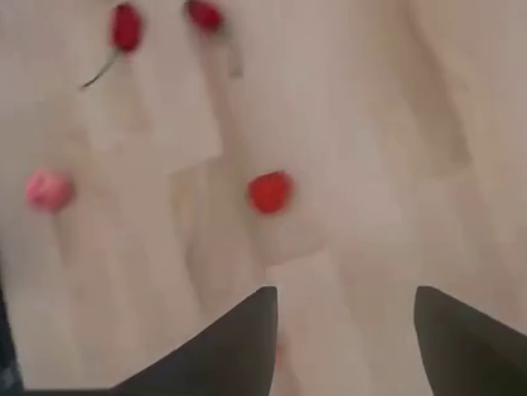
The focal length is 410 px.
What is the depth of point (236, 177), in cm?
26.3
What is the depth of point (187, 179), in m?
0.271
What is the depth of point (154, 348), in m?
0.271
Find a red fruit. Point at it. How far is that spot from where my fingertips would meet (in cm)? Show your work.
Where the fingertips would meet: pixel (352, 298), depth ≈ 10.9 cm
Red fruit: pixel (270, 187), depth ≈ 24.2 cm
Forward = object depth − fingertip depth = 24.2 − 10.9 = 13.3 cm
Right of the fingertips ≈ -3.5 cm
Down from the fingertips ≈ -4.3 cm
Straight-line distance = √(forward² + right² + down²) = √(13.3² + (-3.5)² + (-4.3)²) = 14.4 cm
